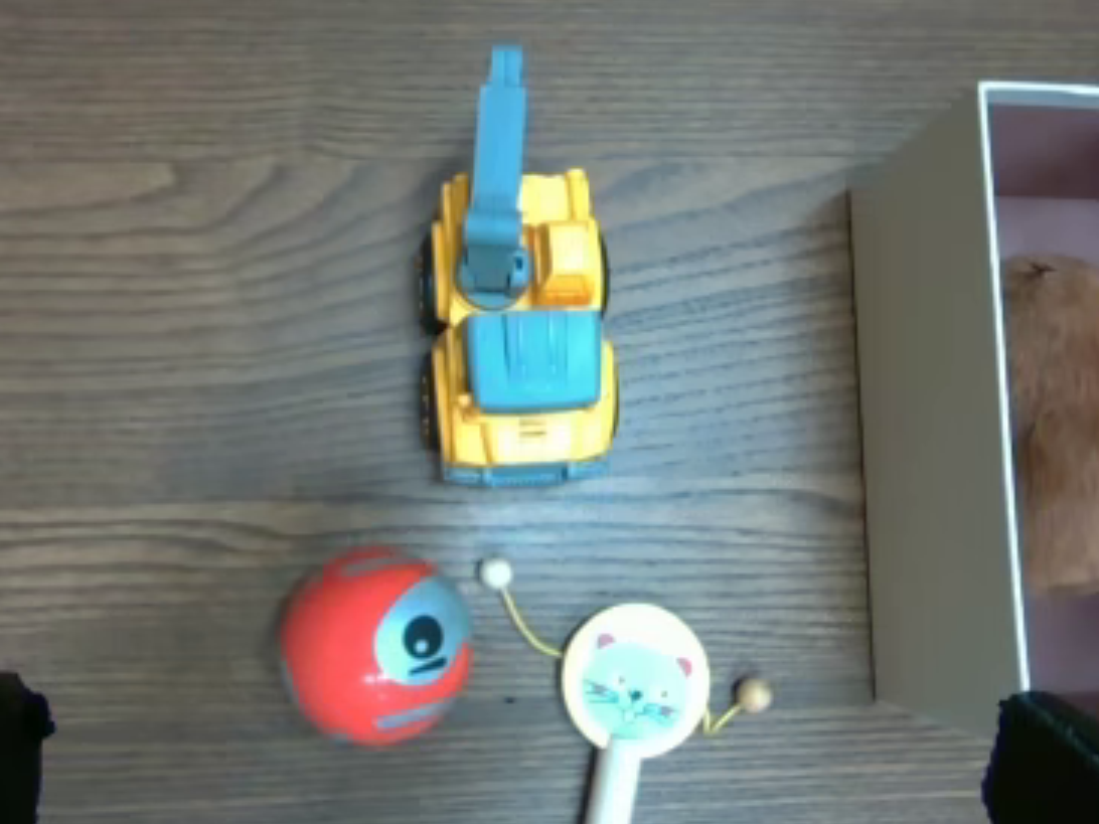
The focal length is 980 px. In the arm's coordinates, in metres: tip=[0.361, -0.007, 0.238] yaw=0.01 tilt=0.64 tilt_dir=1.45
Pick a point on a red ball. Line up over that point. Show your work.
Red ball: pixel (378, 614)
Spot straight below the gripper: (449, 611)
Gap right in the image ~ -0.021 m
Gap up in the image ~ -0.001 m
Image right, in the arm's axes = (cos(yaw), sin(yaw)) = (cos(0.01), sin(0.01)) = (1.000, 0.010)
Image up, in the arm's axes = (-sin(yaw), cos(yaw)) = (-0.010, 1.000)
Move = gap right * image right + gap up * image up = -0.021 * (1.000, 0.010) + (-0.001) * (-0.010, 1.000) = (-0.021, -0.001) m
Target = tip + move = (0.361, -0.007) + (-0.021, -0.001) = (0.340, -0.008) m
Length of the move = sqrt((-0.021)**2 + (-0.001)**2) = 0.021 m
Lined up already (within 0.02 m)? 0.021 >= 0.02, so no
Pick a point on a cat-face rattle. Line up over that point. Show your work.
Cat-face rattle: pixel (632, 674)
Spot straight below the gripper: (449, 611)
Gap right in the image ~ 0.063 m
Gap up in the image ~ -0.023 m
Image right, in the arm's axes = (cos(yaw), sin(yaw)) = (cos(0.01), sin(0.01)) = (1.000, 0.010)
Image up, in the arm's axes = (-sin(yaw), cos(yaw)) = (-0.010, 1.000)
Move = gap right * image right + gap up * image up = 0.063 * (1.000, 0.010) + (-0.023) * (-0.010, 1.000) = (0.063, -0.022) m
Target = tip + move = (0.361, -0.007) + (0.063, -0.022) = (0.424, -0.029) m
Length of the move = sqrt(0.063**2 + (-0.022)**2) = 0.067 m
Lined up already (within 0.02 m)? 0.067 >= 0.02, so no
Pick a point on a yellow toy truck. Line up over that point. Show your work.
Yellow toy truck: pixel (511, 267)
Spot straight below the gripper: (449, 611)
Gap right in the image ~ 0.014 m
Gap up in the image ~ 0.098 m
Image right, in the arm's axes = (cos(yaw), sin(yaw)) = (cos(0.01), sin(0.01)) = (1.000, 0.010)
Image up, in the arm's axes = (-sin(yaw), cos(yaw)) = (-0.010, 1.000)
Move = gap right * image right + gap up * image up = 0.014 * (1.000, 0.010) + 0.098 * (-0.010, 1.000) = (0.013, 0.098) m
Target = tip + move = (0.361, -0.007) + (0.013, 0.098) = (0.374, 0.091) m
Length of the move = sqrt(0.013**2 + 0.098**2) = 0.099 m
Lined up already (within 0.02 m)? 0.099 >= 0.02, so no
